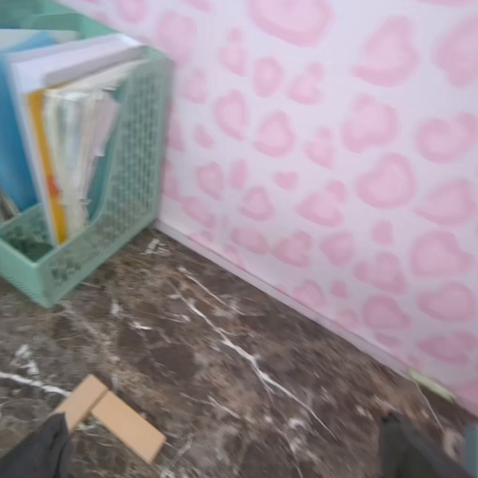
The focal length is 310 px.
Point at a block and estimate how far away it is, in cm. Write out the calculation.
Pixel: (112, 412)
Endpoints: (99, 401), (158, 451)
Size in pixels = √((158 − 99)² + (451 − 401)²) = 77 px
Actual size ≈ 9.0 cm
Distance = focal length × actual size / size in pixels = 310 × 9.0 / 77 = 36.2 cm
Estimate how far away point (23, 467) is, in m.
0.074
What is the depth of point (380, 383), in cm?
49.6
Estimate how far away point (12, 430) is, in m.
0.354
